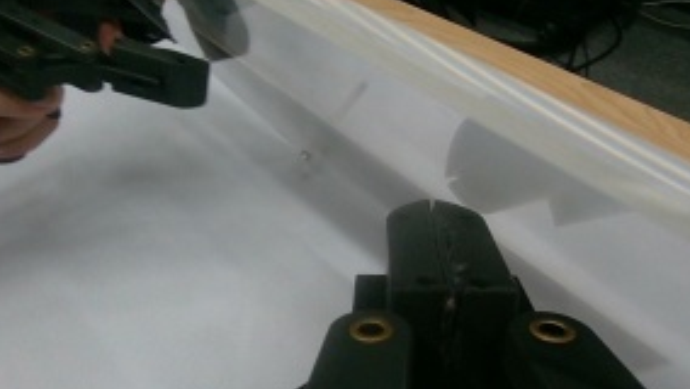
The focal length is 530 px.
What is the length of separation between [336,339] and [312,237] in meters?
0.26

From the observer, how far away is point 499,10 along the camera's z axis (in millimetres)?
1519

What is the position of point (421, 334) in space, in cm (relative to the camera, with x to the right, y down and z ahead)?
(1.2, 2.1, 7.8)

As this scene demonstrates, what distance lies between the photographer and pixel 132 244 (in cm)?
33.5

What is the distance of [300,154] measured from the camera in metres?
0.39

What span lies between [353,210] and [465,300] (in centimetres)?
26.6

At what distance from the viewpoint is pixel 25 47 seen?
0.702 ft

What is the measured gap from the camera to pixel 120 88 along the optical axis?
23.5cm

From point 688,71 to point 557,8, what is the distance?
46.9 centimetres

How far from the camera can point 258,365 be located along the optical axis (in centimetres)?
26.9

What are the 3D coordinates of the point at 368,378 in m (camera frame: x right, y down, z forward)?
(0.003, 0.022, 0.062)

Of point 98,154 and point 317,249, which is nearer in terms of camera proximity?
point 317,249

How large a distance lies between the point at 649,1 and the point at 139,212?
195.6cm

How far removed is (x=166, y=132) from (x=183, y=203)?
83 mm

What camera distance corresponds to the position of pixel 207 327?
0.945ft

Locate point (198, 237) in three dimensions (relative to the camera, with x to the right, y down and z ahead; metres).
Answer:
(-0.091, 0.027, 0.336)

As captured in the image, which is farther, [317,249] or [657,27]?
[657,27]

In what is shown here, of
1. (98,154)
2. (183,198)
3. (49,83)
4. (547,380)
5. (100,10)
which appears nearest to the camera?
(547,380)

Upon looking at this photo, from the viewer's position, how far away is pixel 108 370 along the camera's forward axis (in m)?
0.27

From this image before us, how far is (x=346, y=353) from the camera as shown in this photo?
67mm

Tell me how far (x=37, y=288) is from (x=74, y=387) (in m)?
0.08

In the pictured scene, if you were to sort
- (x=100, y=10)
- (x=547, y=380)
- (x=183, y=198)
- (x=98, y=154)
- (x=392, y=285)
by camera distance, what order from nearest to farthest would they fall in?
(x=547, y=380), (x=392, y=285), (x=100, y=10), (x=183, y=198), (x=98, y=154)

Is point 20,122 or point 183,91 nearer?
point 183,91
